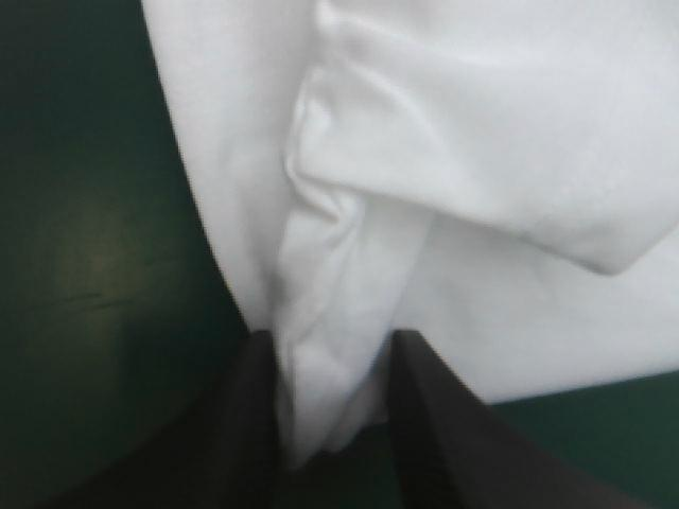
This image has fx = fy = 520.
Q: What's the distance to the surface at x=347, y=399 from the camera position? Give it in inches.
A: 4.4 in
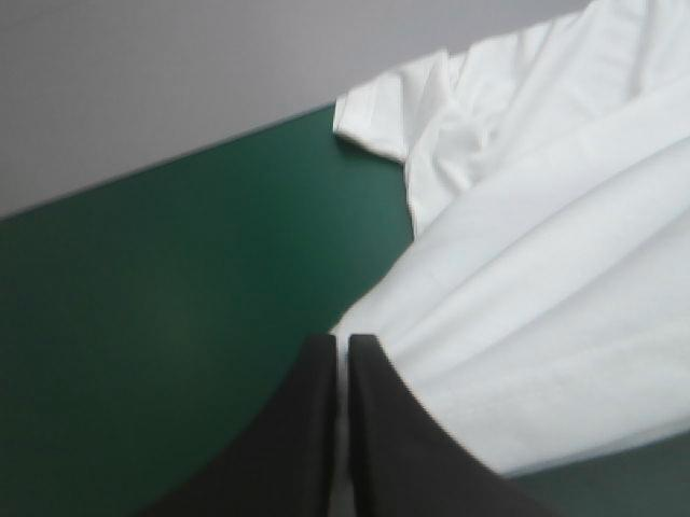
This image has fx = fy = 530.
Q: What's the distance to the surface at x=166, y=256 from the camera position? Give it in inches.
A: 16.6 in
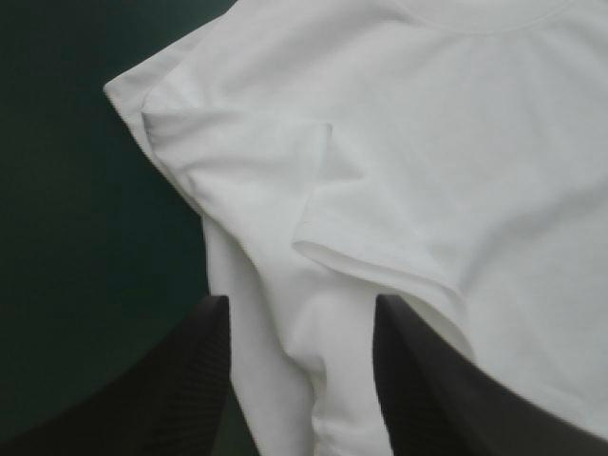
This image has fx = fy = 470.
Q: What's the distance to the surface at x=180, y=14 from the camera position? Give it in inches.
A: 11.5 in
